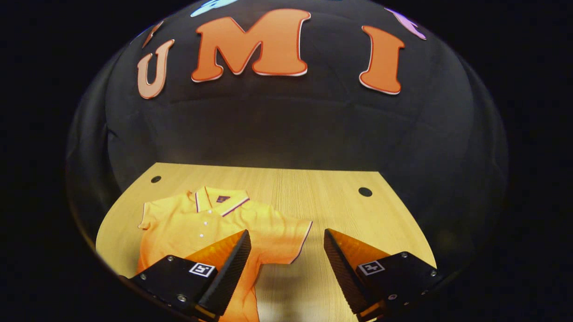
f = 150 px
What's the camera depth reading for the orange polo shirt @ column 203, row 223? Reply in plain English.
31 cm, roughly.
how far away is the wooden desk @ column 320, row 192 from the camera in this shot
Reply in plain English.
Estimated at 46 cm.
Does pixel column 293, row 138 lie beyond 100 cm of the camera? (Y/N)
N
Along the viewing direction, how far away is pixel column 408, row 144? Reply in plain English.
About 46 cm.
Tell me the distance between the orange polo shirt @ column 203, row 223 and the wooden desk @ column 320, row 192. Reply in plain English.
Best guess: 36 cm.
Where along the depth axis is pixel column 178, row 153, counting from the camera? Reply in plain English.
It's 55 cm away.
